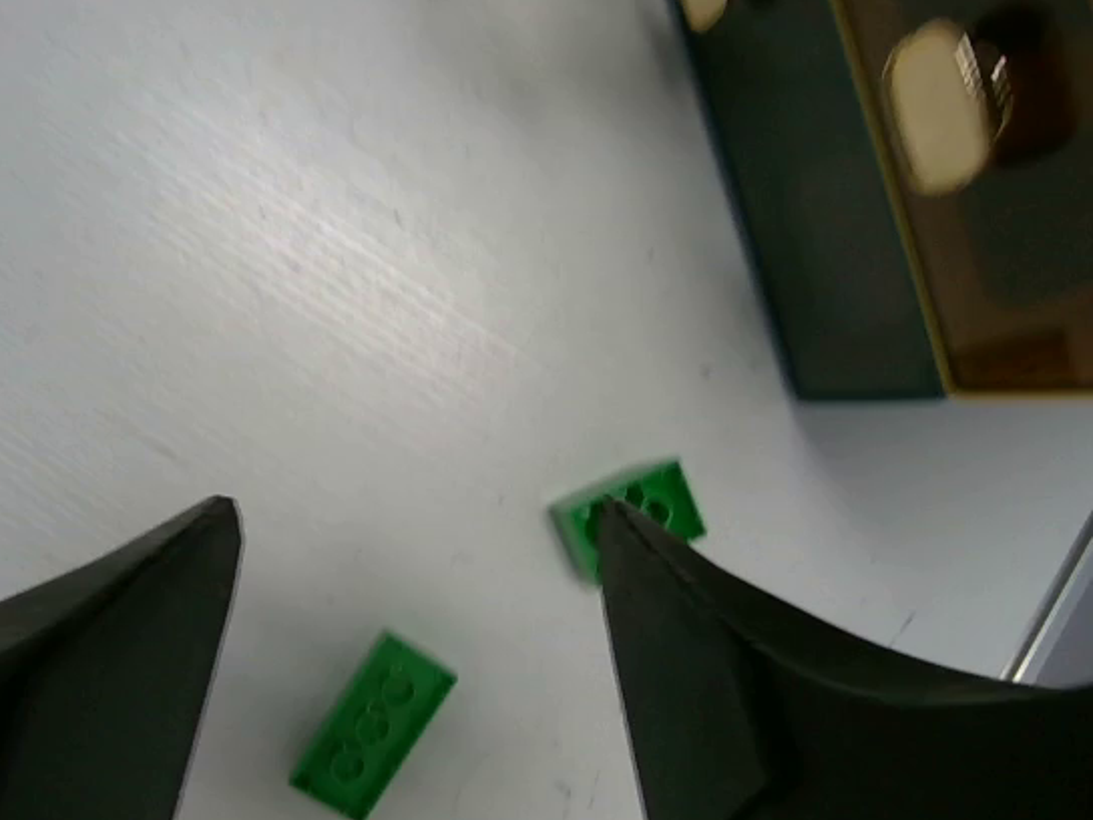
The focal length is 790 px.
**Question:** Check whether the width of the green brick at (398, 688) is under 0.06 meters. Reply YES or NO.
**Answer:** YES

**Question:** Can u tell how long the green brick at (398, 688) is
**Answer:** 0.063 meters

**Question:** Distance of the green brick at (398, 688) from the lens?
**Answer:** 0.287 meters

